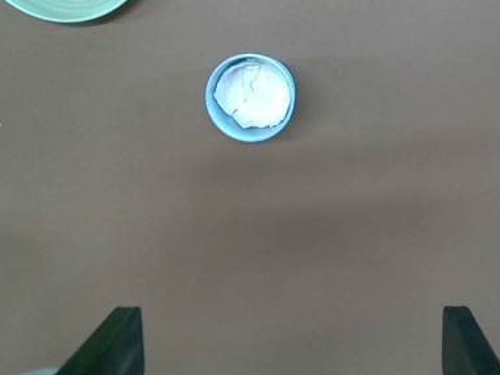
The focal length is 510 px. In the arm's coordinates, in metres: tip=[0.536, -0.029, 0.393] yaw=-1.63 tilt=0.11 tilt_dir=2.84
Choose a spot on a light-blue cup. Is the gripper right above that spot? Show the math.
Light-blue cup: pixel (221, 119)
Where the gripper would land: (327, 109)
Gap right in the picture ≈ -0.100 m
Gap up in the picture ≈ 0.004 m
Picture right, in the arm's axes = (cos(yaw), sin(yaw)) = (cos(-1.63), sin(-1.63)) = (-0.059, -0.998)
Picture up, in the arm's axes = (-sin(yaw), cos(yaw)) = (0.998, -0.059)
Move = gap right × picture right + gap up × picture up = -0.100 × (-0.059, -0.998) + 0.004 × (0.998, -0.059) = (0.010, 0.100) m
Goal = tip + move = (0.536, -0.029) + (0.010, 0.100) = (0.546, 0.071) m
Distance to move = √(0.010² + 0.100²) = 0.100 m
Lined up (within 0.02 m)? 0.100 ≥ 0.02, so no
